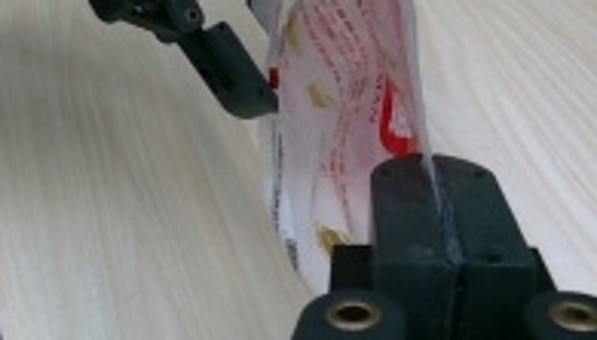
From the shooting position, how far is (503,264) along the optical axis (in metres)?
0.077

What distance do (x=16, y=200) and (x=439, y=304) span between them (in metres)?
0.301

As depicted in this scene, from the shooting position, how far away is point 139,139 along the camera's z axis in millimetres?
354

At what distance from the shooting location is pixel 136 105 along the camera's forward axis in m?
0.366

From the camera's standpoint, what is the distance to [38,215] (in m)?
0.334

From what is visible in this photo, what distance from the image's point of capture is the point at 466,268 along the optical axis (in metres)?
0.078

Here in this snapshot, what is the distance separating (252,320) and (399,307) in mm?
228

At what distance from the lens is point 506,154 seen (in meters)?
0.326

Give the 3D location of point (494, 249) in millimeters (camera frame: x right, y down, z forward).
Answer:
(24, 10, 81)

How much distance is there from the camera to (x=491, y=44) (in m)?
0.366

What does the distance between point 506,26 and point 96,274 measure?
255 mm

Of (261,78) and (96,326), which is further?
(96,326)

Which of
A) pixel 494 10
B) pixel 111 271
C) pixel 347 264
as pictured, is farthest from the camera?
pixel 494 10

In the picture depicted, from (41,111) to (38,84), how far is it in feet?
0.065

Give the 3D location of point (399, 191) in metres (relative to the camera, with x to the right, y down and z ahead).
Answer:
(0.015, 0.003, 0.099)

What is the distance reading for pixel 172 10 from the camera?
23.3 centimetres

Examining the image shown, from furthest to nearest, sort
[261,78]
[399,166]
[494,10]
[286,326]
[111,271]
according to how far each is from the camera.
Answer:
[494,10], [111,271], [286,326], [261,78], [399,166]

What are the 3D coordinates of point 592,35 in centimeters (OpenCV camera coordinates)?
(16.8, -7.7, 36.3)

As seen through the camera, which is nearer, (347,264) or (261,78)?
(347,264)

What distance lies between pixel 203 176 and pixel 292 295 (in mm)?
79

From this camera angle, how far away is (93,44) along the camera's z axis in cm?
39.5

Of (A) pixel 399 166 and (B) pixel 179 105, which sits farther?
(B) pixel 179 105

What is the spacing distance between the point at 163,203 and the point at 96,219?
32mm
